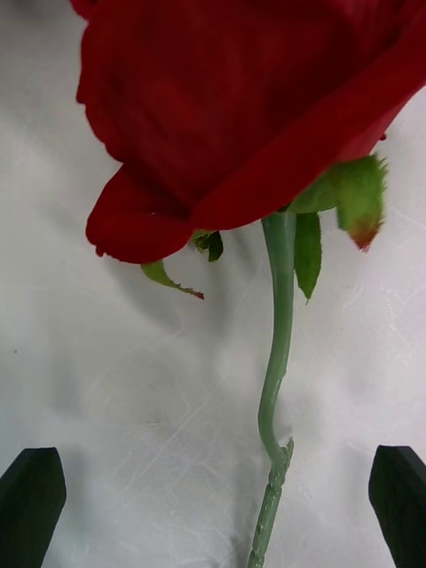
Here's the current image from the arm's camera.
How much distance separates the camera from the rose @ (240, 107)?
Looks like 5.1 cm.
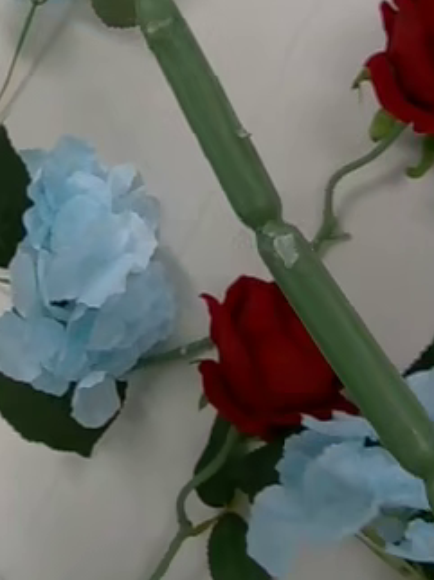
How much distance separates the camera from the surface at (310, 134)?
Looks like 39.5 cm.
